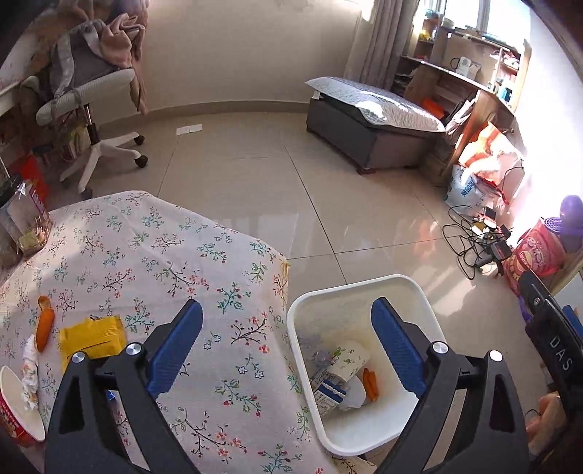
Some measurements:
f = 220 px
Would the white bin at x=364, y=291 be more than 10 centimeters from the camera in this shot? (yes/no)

Yes.

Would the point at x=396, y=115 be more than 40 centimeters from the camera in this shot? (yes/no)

Yes.

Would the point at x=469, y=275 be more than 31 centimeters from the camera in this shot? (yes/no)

Yes.

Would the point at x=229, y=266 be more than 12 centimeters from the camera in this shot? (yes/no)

Yes.

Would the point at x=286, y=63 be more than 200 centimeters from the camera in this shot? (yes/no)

No.

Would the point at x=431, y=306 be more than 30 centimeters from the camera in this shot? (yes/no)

Yes.

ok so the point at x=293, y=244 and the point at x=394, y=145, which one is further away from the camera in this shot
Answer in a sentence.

Comparing how far the point at x=293, y=244 and the point at x=394, y=145 are from the camera, the farther is the point at x=394, y=145.

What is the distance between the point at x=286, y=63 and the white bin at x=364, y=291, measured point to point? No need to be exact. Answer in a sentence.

The vector from the point at x=286, y=63 to the white bin at x=364, y=291 has a length of 163 centimeters.

